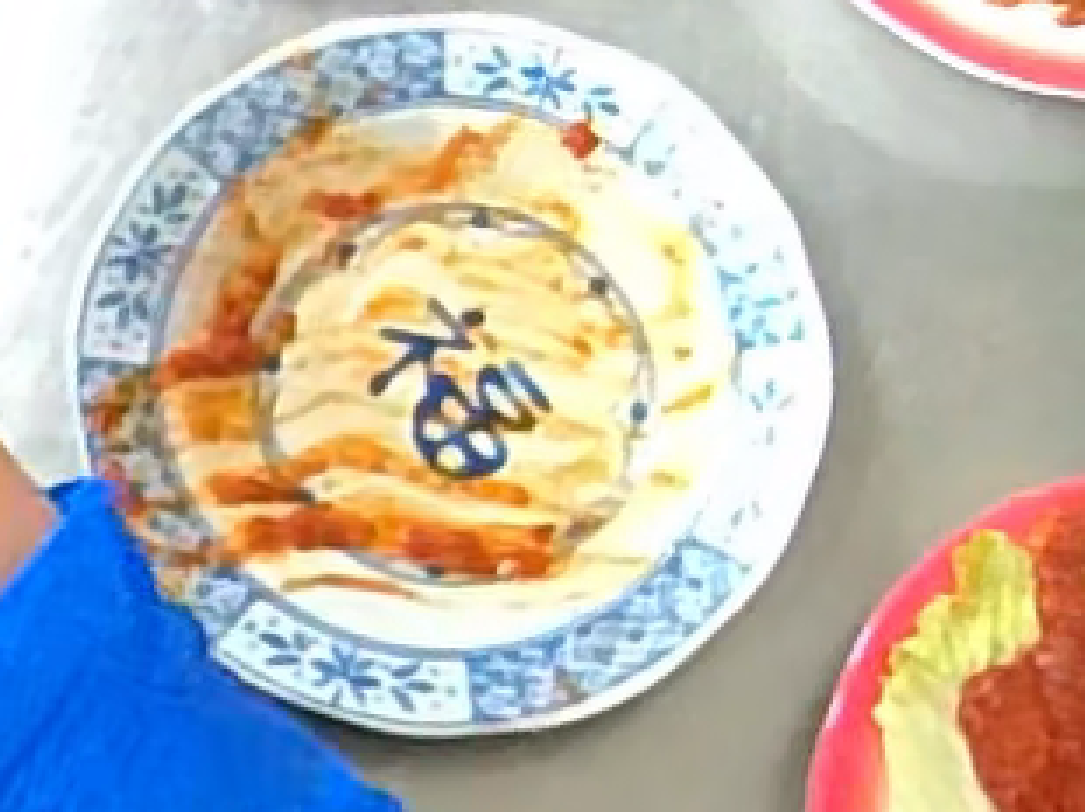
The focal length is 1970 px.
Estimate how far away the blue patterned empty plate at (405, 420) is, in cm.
46.4
